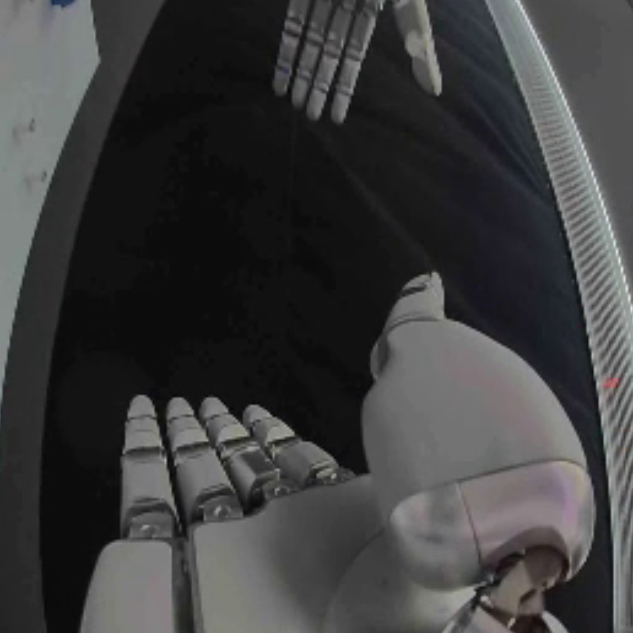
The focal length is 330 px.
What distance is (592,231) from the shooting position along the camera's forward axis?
0.989m

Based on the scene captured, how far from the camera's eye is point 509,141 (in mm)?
1242

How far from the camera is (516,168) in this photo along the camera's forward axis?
1.192 metres

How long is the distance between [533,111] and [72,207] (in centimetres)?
184.3

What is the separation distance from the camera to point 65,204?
29.8 cm

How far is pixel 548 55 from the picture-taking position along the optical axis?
4.053 feet

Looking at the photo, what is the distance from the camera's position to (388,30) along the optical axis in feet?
3.632

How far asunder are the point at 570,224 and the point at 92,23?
1544 mm

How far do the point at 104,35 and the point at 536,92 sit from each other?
1828 mm

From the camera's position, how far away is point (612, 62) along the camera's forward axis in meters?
0.898

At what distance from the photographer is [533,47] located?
1.315 meters

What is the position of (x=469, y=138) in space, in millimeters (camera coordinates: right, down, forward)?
(611, -576, 1153)

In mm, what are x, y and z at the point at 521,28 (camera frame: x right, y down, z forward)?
(1179, -1367, 1392)

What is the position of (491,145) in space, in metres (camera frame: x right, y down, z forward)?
(0.735, -0.579, 1.186)

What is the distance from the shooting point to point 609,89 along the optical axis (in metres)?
0.925

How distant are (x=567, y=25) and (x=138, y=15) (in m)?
1.928
